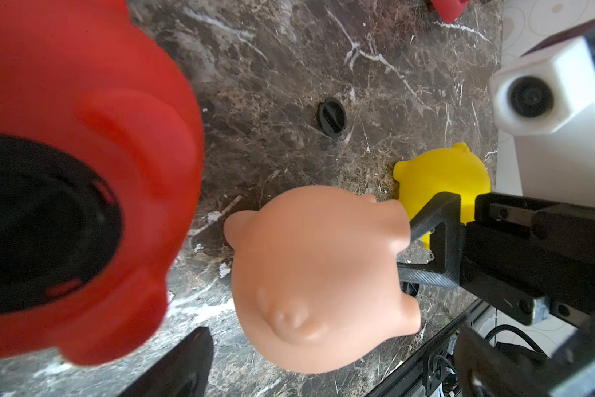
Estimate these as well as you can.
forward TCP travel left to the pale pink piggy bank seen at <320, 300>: 0.024 m
